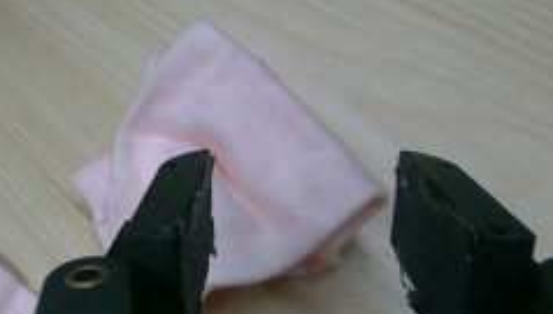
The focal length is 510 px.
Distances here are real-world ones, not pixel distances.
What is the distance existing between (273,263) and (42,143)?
105 millimetres

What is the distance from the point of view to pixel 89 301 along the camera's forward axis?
64mm

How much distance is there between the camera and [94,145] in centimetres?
18.5

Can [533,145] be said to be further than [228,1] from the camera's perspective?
No

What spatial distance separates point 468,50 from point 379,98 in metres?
0.04

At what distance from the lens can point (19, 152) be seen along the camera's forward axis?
0.19m

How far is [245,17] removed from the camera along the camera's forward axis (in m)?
0.21

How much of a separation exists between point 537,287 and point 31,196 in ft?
0.54

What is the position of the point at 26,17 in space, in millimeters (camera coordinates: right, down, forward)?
(-112, -63, 222)

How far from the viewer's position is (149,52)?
0.20 metres

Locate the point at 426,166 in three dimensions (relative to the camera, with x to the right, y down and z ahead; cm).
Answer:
(2.6, 0.2, 9.0)

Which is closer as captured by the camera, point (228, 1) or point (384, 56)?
point (384, 56)

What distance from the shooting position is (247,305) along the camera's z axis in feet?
0.49

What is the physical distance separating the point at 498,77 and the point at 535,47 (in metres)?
0.02

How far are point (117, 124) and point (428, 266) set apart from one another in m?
0.14

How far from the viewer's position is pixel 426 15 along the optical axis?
0.661 ft

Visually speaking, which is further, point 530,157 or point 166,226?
point 530,157

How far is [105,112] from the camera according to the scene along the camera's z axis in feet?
0.63

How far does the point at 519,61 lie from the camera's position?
187mm

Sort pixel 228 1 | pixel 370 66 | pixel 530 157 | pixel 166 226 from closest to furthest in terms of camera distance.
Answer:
pixel 166 226 < pixel 530 157 < pixel 370 66 < pixel 228 1

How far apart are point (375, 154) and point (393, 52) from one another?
0.05m

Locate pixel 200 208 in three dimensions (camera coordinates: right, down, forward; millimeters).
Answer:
(-13, 9, 85)

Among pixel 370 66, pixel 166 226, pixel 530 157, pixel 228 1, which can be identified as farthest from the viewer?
pixel 228 1
